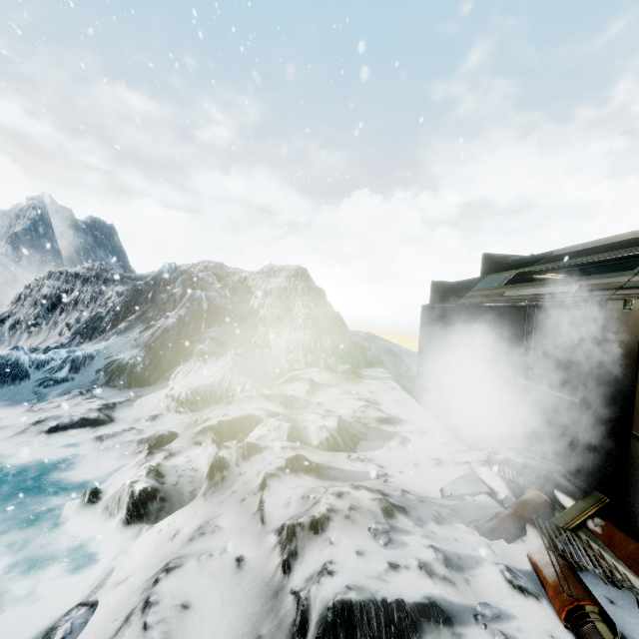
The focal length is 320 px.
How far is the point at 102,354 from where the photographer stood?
40.2 ft

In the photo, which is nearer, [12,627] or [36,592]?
[12,627]

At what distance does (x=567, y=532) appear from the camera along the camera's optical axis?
3602 millimetres

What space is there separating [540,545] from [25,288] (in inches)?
956

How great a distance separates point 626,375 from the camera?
4.16m

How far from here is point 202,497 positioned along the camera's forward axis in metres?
5.03

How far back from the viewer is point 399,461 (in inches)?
225

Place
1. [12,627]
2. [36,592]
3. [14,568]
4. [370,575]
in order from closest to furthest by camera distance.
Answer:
[370,575], [12,627], [36,592], [14,568]

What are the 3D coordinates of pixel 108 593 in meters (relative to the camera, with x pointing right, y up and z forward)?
(-2.39, -3.10, 3.62)

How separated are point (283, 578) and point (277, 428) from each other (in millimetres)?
3274

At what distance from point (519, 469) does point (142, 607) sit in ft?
17.1

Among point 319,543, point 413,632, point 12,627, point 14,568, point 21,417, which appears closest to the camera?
point 413,632

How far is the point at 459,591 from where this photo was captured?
2.82 metres

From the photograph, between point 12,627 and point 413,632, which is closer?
point 413,632

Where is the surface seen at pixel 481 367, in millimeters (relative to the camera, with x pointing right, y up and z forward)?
(3709, -1107, 7305)

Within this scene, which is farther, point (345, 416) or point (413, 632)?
point (345, 416)

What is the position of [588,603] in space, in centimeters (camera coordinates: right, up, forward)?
(218, -231, 259)

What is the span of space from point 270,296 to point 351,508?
13313 mm

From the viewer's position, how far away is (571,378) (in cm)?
477

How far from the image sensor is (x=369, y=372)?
13203mm

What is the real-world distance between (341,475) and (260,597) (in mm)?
2288

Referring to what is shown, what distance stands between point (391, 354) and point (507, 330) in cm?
1090

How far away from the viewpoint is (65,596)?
3.87 metres
